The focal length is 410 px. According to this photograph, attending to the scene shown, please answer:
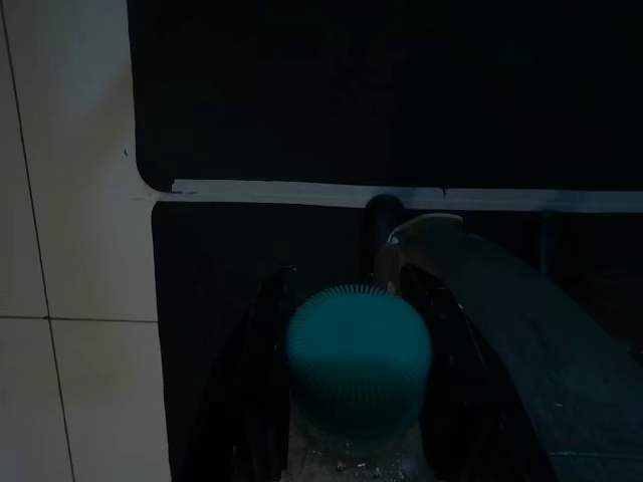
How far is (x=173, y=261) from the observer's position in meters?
0.627

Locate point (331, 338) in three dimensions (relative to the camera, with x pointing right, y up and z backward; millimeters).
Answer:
(1, -19, -75)

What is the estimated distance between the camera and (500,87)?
0.557m

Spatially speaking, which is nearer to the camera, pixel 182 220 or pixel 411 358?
pixel 411 358

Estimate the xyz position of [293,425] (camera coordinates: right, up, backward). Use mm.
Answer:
(-6, -37, -81)

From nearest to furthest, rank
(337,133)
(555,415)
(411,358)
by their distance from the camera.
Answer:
(411,358) < (555,415) < (337,133)

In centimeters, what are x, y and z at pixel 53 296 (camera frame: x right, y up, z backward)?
(-44.1, -9.5, -65.7)

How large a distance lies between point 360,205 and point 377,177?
0.153ft

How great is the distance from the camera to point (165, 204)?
0.613 metres

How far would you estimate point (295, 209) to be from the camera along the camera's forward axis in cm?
59.9

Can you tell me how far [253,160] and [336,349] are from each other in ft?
1.779

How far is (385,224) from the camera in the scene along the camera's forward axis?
0.574 meters

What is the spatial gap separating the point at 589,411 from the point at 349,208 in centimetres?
50.0

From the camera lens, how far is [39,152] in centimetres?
61.6

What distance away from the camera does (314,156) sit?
0.583 m

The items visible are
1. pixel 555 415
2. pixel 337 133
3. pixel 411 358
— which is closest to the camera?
pixel 411 358

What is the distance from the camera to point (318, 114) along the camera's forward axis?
57.3 centimetres

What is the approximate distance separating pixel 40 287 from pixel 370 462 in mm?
735

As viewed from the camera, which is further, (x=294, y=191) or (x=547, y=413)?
(x=294, y=191)

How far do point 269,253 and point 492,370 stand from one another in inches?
21.77

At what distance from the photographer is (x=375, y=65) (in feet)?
1.823

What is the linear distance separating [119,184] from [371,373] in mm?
640

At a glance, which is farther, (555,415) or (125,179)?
(125,179)
